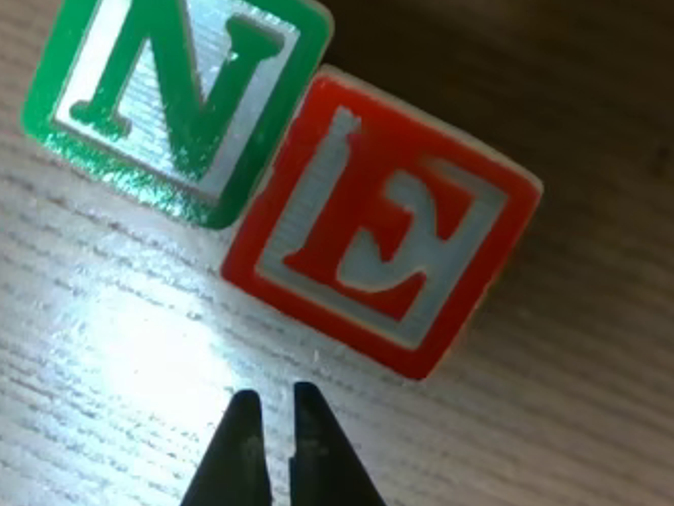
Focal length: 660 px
> If the green cube at (189, 37) were nudged away from the picture's centre line, which way would it travel, right or left?
left
> To widen the gap between the red-faced cube at (388, 216) and the green cube at (189, 37) by moving only the red-faced cube at (388, 216), should it be shoved right or left in the image?
right
> If you convert top-origin pixel y to y-up coordinates using y' = height - y, which has the smaller y', the red-faced cube at (388, 216) or the green cube at (189, 37)?
the red-faced cube
> If the robot must leave behind whichever item appears nearer the top of the photo, which of the green cube at (189, 37) or the red-faced cube at (388, 216) does it take?
the red-faced cube
